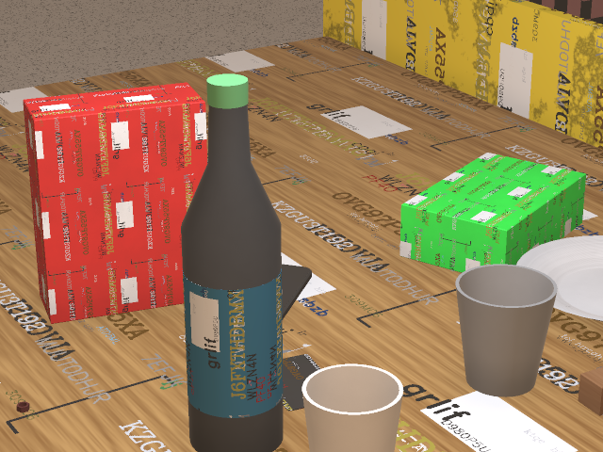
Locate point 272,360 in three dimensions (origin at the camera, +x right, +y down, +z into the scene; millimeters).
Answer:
(-22, 104, 1069)

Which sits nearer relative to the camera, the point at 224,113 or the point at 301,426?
the point at 224,113

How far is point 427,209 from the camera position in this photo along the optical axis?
1408mm

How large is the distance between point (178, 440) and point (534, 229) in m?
0.482

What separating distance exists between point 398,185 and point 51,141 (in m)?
0.520

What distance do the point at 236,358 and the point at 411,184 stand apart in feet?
2.064

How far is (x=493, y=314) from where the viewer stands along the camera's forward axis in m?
1.137

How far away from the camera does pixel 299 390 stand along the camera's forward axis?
46.77 inches

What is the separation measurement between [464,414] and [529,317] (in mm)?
98

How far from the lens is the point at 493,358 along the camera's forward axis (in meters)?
1.159

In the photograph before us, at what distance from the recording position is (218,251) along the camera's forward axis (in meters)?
1.017

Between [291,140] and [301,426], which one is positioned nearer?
[301,426]

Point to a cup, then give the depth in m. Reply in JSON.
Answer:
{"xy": [503, 330], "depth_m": 1.142}

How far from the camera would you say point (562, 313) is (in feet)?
4.341

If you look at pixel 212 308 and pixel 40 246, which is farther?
pixel 40 246

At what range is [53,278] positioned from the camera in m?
1.288

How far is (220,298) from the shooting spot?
1031 mm

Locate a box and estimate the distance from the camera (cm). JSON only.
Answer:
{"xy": [113, 196], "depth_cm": 127.7}

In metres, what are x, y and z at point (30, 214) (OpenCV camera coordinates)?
(-0.304, -0.013, 1.554)
